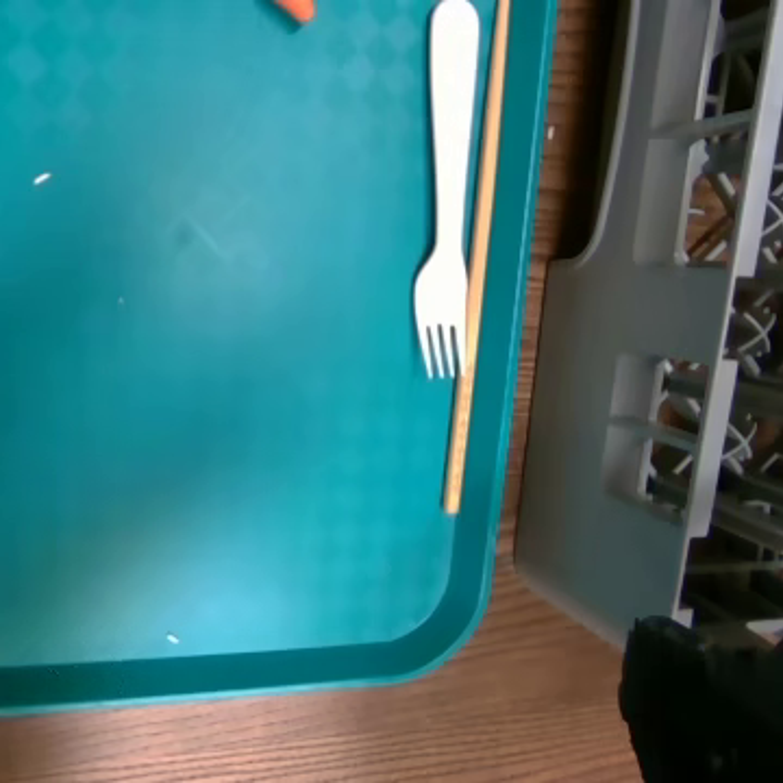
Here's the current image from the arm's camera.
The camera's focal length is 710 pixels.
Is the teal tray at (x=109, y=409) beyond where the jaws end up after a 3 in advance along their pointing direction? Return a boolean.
True

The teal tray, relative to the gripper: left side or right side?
Left.

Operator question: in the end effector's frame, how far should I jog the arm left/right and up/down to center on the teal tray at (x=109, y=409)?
Left 3.0 in; down 2.6 in.

